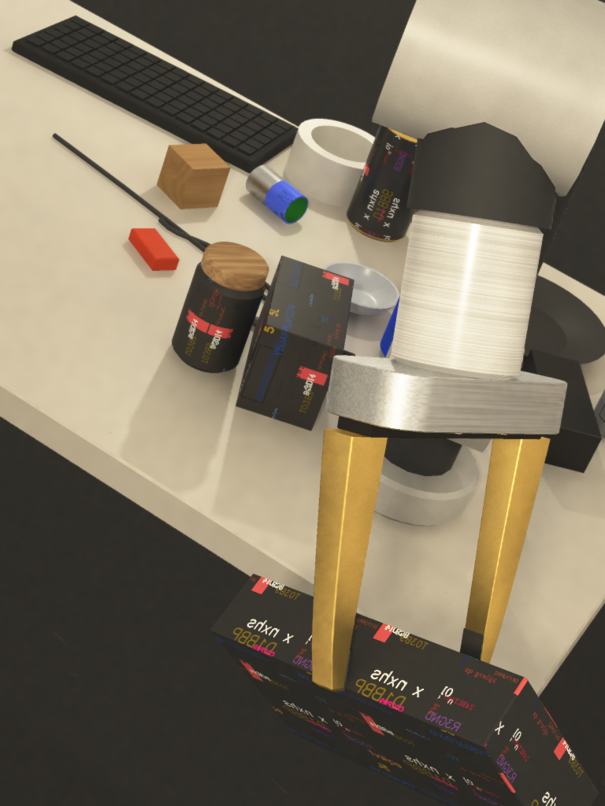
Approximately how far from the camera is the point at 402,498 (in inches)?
52.58

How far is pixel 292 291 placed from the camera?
4.670 feet

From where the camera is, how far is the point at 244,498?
1.31 meters

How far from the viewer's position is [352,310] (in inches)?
62.46

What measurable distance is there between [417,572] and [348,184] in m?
0.58

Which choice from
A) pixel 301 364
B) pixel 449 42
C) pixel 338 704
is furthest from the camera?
pixel 301 364

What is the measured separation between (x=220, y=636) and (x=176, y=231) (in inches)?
32.12

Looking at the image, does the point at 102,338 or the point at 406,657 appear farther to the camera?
the point at 102,338

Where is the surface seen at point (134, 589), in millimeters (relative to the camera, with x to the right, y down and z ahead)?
(-253, 281, 2537)

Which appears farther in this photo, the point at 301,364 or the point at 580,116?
the point at 301,364

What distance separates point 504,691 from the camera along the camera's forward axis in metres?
0.74

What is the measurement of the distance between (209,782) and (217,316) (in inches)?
41.30

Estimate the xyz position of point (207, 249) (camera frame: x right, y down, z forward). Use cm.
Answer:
(-7.9, -12.8, 140.3)

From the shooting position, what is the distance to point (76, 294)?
4.833 ft

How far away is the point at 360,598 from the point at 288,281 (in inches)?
12.22

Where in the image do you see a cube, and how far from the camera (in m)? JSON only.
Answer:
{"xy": [193, 175], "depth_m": 1.641}

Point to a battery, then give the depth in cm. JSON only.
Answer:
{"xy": [276, 194], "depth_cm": 169.5}

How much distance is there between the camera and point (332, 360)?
1.38 meters

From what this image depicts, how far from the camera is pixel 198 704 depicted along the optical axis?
7.823 ft
